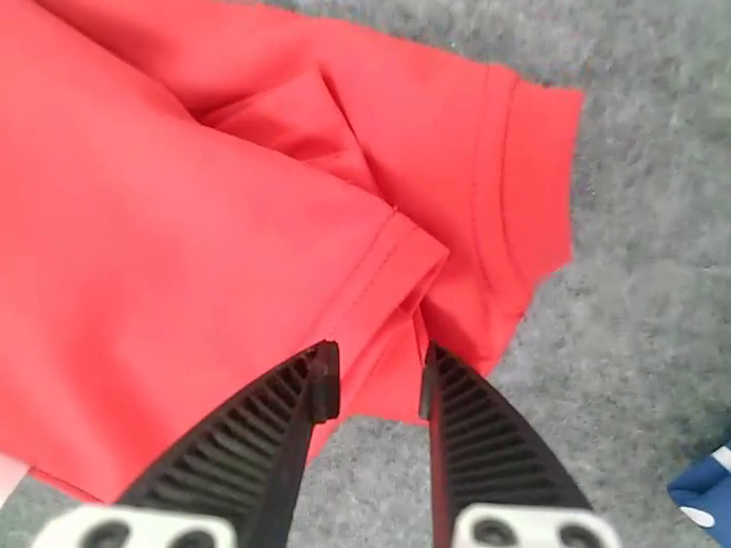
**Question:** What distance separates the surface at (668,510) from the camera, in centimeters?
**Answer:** 20.7 cm

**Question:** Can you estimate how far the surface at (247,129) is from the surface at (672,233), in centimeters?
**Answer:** 14.2 cm

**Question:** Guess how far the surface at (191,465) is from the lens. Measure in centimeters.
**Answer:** 8.7 cm

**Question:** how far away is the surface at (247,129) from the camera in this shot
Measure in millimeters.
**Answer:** 157 mm

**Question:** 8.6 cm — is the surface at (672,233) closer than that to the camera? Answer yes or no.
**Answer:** no

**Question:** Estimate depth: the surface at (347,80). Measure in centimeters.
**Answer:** 14.7 cm

